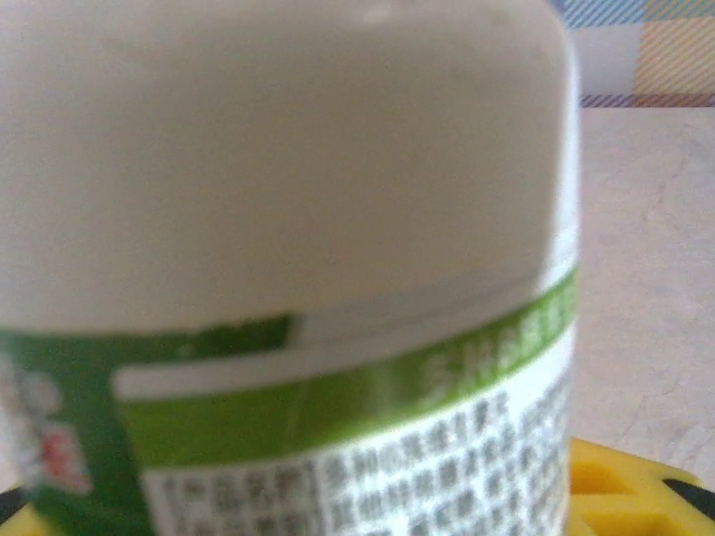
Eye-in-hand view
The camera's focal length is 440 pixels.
The camera sees point (688,403) at a depth of 11 in.
The estimated depth of point (631,189) from the camera is 17 in.
Point (645,92) and point (652,131) differ in depth, and the closer of them is point (652,131).
Checking point (652,452) against point (657,147), the one with less depth is point (652,452).
Measured from the camera, point (708,153) is 17 in away.
